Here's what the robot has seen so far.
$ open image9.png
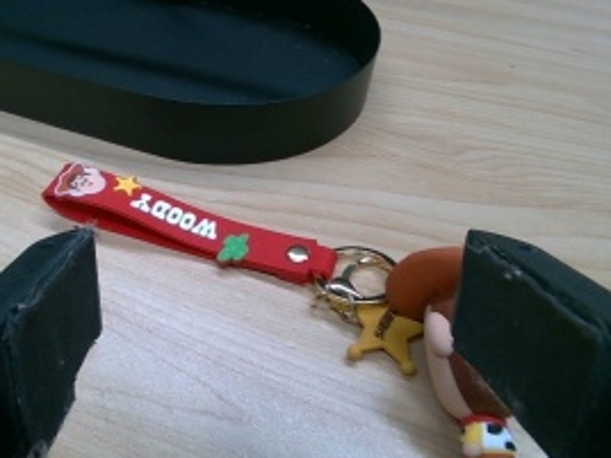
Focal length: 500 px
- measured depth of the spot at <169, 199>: 18.0 cm
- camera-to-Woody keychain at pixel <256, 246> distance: 17.4 cm
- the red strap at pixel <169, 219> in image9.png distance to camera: 17.5 cm
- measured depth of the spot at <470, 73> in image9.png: 29.3 cm
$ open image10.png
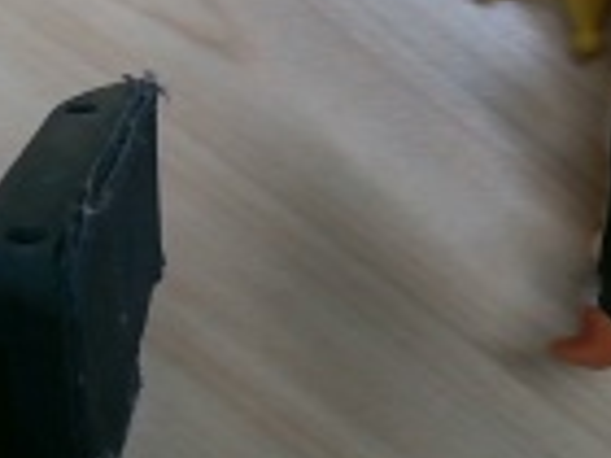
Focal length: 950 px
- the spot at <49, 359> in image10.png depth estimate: 7.3 cm
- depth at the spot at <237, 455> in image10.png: 13.9 cm
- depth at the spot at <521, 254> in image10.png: 14.3 cm
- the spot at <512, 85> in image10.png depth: 14.2 cm
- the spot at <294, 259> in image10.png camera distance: 13.9 cm
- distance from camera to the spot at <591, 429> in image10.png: 14.5 cm
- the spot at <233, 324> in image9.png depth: 15.6 cm
